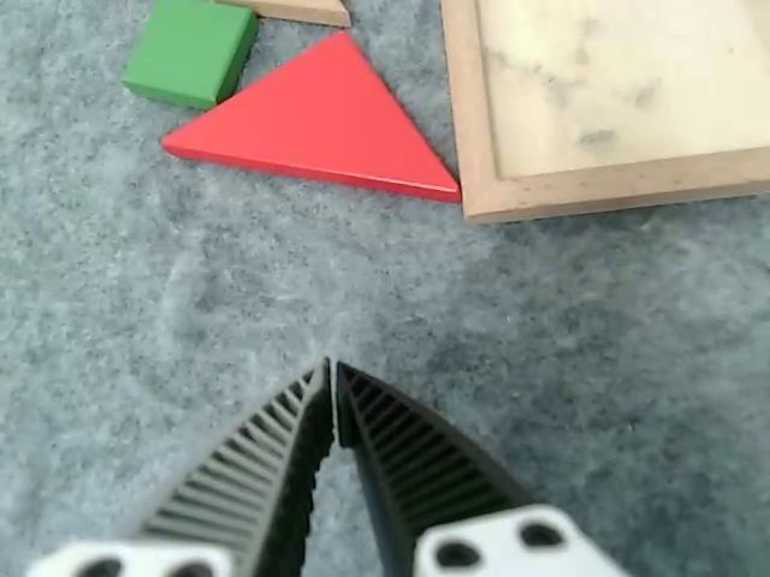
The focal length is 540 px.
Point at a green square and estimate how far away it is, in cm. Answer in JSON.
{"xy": [190, 54], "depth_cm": 16.7}
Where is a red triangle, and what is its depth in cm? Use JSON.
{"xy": [321, 119], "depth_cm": 16.2}
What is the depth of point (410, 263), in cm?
15.2
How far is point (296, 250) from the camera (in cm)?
15.7
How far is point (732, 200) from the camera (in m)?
0.144
